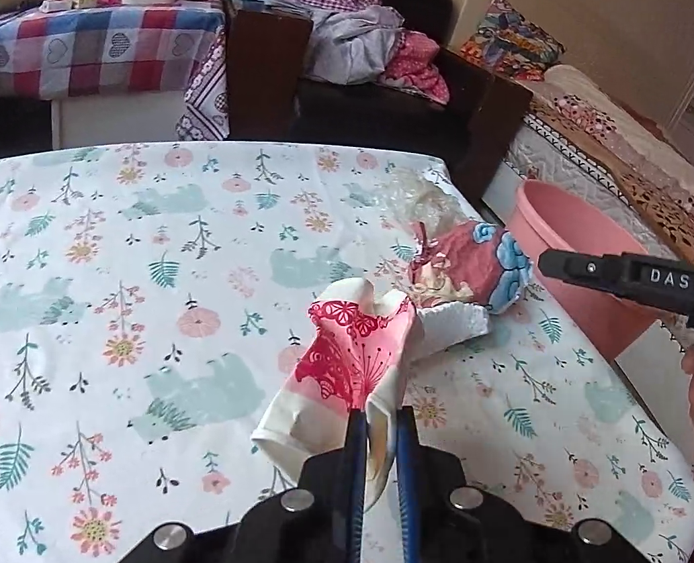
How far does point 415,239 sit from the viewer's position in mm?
338

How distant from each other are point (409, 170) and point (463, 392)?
0.882 ft

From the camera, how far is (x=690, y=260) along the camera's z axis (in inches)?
28.91

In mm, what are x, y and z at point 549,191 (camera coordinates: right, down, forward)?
(249, -117, 465)

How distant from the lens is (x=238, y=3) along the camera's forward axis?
0.856 m

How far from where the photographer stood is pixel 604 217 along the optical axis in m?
0.471

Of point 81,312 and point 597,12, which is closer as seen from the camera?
point 81,312

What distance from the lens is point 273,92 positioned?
0.892 metres

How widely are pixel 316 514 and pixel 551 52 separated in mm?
1911

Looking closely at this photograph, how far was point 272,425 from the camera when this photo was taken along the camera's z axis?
0.414 feet

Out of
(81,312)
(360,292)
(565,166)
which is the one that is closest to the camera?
(360,292)

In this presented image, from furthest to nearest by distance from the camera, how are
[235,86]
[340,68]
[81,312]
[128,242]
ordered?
1. [340,68]
2. [235,86]
3. [128,242]
4. [81,312]

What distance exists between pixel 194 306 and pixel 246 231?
7.9cm

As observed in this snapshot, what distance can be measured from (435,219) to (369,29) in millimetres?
1008

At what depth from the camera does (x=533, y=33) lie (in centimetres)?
140.0

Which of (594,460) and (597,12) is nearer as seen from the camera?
(594,460)

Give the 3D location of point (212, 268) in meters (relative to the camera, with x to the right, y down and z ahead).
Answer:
(-0.084, -0.009, 0.249)

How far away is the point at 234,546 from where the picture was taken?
0.062 meters

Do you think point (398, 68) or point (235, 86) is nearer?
point (235, 86)

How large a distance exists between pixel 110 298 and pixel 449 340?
197mm

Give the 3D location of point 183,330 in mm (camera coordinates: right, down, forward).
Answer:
(-87, 25, 208)

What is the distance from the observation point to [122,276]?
8.70 inches

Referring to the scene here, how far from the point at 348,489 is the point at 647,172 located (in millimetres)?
1399
